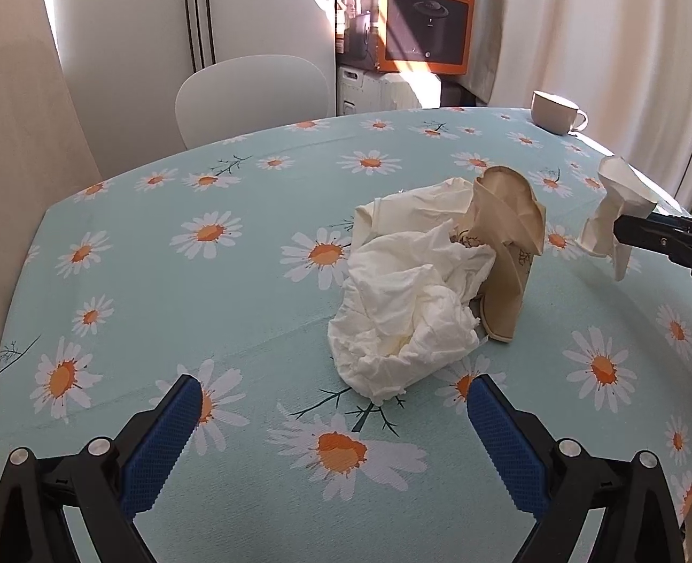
Q1. Tell me how far into the scene the point at (163, 276) sits, measured from the camera. Spell it out.
A1. twenty-one centimetres

Q2. Which of the point at (489, 478) or the point at (332, 166) is the shorter distance from the camera?
A2. the point at (489, 478)

Q3. distance from camera to the point at (433, 29)? Spell it out.
A3. eighty-seven centimetres

Q4. Would you say the point at (530, 528) is behind the point at (578, 438), depth-wise, from the camera's view?
A4. no

Q5. From the camera's point of view, is the point at (137, 257) more than 50 centimetres away?
A5. no

Q6. Next, the distance between the point at (433, 29) and the point at (137, 257). Spell it out.
A6. one hundred seventeen centimetres

